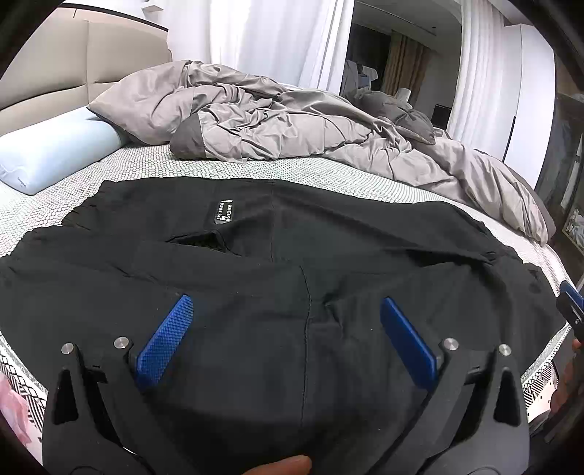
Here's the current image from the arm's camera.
> How far do you reckon the spot at column 139, row 202 is from the small printed label at column 223, row 212 in cm? Leave out the unit.
15
> I'm trying to figure out if the point at column 256, row 172 or the small printed label at column 223, row 212 is closer to the camera. Which?
small printed label
> what is distance of the spot at column 302, row 242 to the camera
Use cm. Leave out the unit.
30
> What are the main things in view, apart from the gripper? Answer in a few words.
Dark garment, bed, grey cover, light blue pillow, curtains
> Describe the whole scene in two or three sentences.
A dark garment lies spread out on a bed with a white textured surface, and a crumpled grey cover and a light blue pillow are behind it. Two black gripper fingers with blue textured pads reach in from the bottom of the view. White and brown curtains hang in the background.
> Between the spot at column 418, row 375 and the spot at column 373, row 52, which is further from where the shot was taken?
spot at column 373, row 52
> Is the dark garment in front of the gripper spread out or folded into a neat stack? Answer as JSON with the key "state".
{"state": "spread out"}
